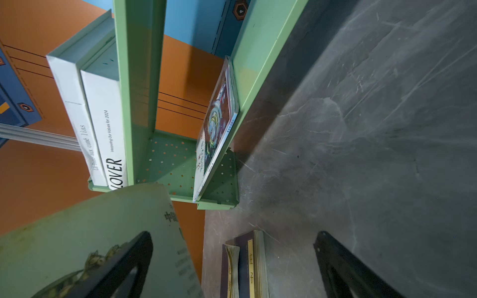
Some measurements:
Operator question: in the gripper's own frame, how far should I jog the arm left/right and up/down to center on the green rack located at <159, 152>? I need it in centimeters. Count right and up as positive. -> -21.3, -14.1
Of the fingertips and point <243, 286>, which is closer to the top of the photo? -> the fingertips
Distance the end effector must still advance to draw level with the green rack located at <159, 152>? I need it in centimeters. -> 35.3
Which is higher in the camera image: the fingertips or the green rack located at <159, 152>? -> the green rack located at <159, 152>
